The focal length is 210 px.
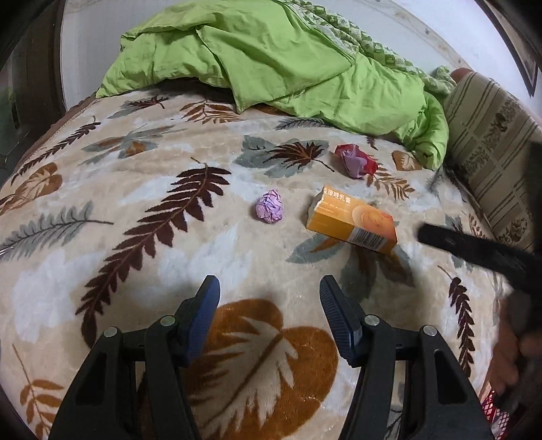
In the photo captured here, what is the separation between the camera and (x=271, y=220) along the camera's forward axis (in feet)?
0.68

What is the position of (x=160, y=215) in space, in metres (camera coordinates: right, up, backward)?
(-0.108, 0.010, -0.185)

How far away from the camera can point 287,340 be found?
0.14 metres

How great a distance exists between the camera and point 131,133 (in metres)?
0.27

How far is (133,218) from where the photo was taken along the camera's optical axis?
0.569ft

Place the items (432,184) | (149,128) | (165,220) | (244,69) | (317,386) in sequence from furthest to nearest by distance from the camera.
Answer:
(432,184), (244,69), (149,128), (165,220), (317,386)

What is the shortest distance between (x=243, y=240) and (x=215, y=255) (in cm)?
3.0

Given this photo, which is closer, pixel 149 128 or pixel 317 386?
pixel 317 386

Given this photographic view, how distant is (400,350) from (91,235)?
24.7 centimetres

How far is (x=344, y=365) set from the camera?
0.422 ft

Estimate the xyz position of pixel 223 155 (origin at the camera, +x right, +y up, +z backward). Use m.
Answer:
(-0.064, 0.096, -0.266)

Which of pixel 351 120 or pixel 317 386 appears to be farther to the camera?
pixel 351 120

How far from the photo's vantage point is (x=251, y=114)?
1.265 feet

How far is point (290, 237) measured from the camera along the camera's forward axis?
20.5 centimetres

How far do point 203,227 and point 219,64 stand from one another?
35.8cm

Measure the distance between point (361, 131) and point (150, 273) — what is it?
547 millimetres

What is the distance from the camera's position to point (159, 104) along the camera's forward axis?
34.5 cm

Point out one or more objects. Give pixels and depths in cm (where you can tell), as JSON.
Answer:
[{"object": "orange carton", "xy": [352, 225], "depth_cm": 20.5}, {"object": "rumpled green quilt", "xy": [271, 58], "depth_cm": 32.7}, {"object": "crumpled purple paper ball", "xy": [269, 211], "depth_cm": 20.2}, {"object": "red basket", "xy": [491, 406]}, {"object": "striped beige cushion", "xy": [491, 142]}, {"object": "leaf-patterned blanket", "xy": [163, 257], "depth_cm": 15.9}]
